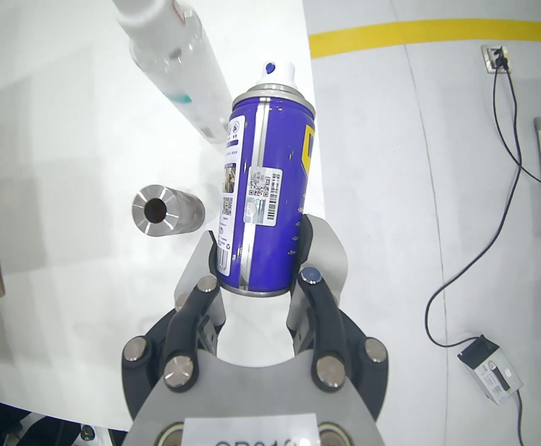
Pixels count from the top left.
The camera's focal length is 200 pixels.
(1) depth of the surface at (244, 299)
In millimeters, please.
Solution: 200 mm
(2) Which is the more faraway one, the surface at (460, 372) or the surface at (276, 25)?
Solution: the surface at (460, 372)
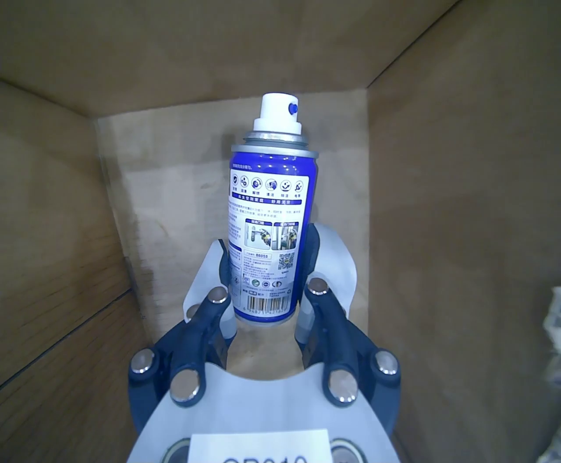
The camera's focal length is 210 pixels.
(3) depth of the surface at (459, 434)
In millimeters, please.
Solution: 102 mm
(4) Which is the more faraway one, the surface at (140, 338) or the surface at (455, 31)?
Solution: the surface at (140, 338)
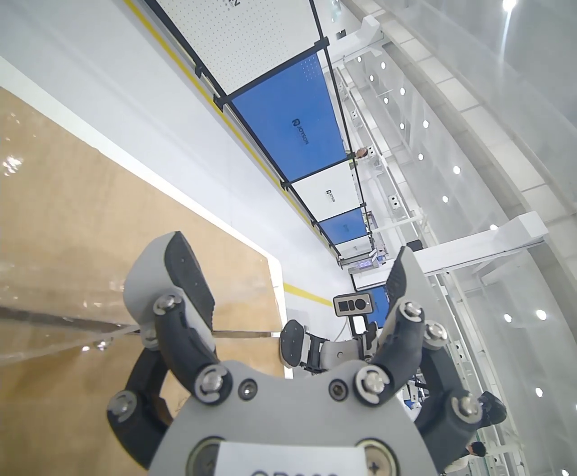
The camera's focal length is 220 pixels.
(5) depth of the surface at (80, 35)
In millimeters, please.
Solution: 936 mm
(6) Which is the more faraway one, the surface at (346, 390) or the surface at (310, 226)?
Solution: the surface at (310, 226)
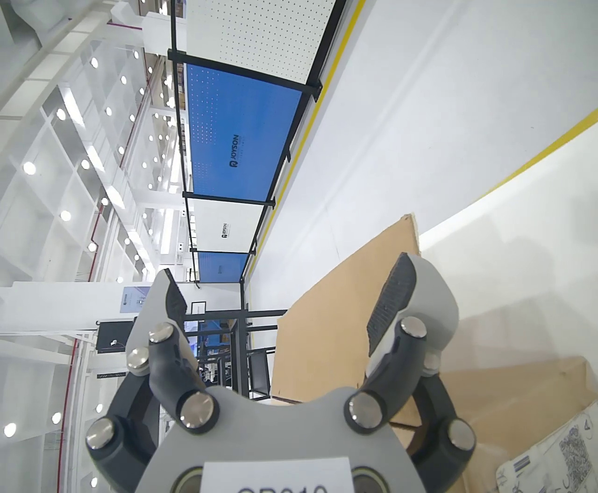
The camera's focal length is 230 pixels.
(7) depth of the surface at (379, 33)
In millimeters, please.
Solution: 1277 mm
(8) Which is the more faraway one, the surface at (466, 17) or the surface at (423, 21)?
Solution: the surface at (423, 21)
